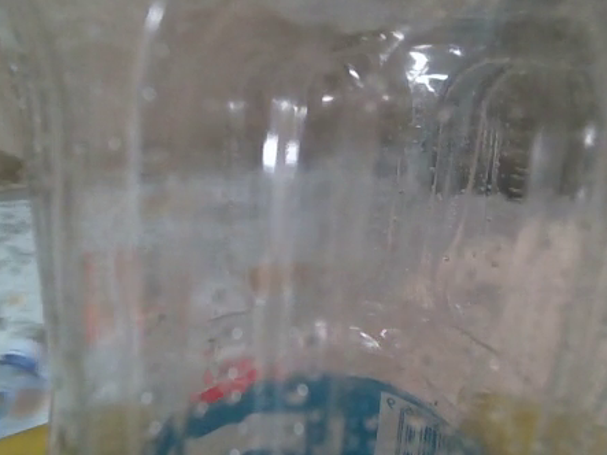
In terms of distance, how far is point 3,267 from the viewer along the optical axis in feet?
1.888

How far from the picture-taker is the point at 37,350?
18.84 inches

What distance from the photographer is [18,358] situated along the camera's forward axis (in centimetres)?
46.6

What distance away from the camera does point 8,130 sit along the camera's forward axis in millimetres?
610

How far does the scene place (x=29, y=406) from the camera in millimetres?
477
